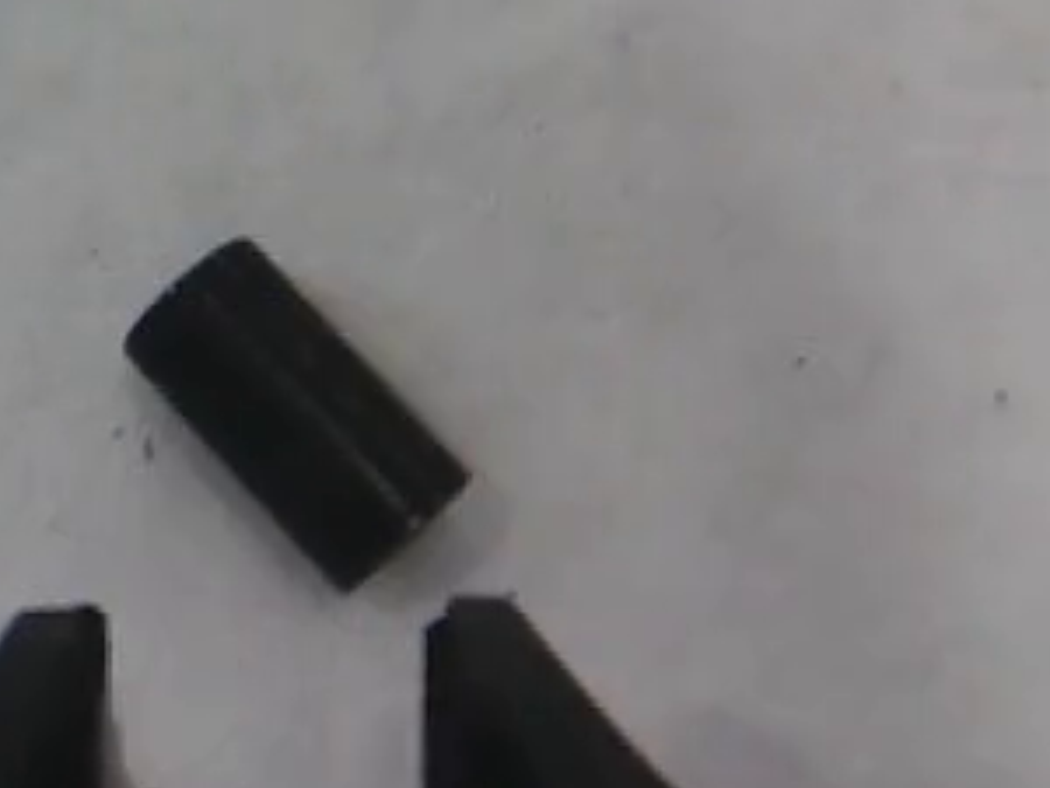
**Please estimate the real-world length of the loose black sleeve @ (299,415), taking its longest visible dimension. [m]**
It's about 0.033 metres long.

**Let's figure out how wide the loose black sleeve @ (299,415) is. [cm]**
I'd say 1.8 centimetres.

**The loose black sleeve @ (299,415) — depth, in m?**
Close to 0.164 metres.

